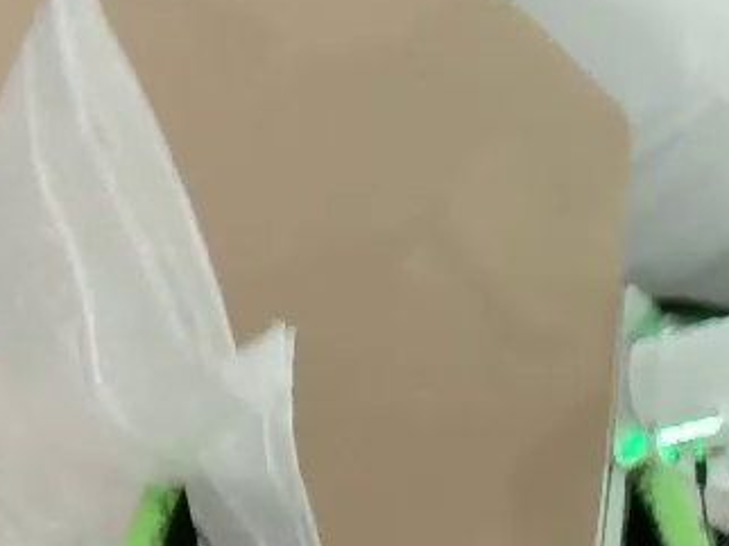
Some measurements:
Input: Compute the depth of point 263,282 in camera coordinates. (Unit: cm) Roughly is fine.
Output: Estimated at 47 cm.
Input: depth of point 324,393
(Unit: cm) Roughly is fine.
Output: It's about 47 cm away.
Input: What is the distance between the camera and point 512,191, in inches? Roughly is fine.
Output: The camera is 26 in from point 512,191.
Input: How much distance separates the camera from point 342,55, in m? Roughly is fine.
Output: Close to 0.60 m.
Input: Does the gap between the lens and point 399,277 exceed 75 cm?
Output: nope
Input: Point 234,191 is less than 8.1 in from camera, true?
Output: nope
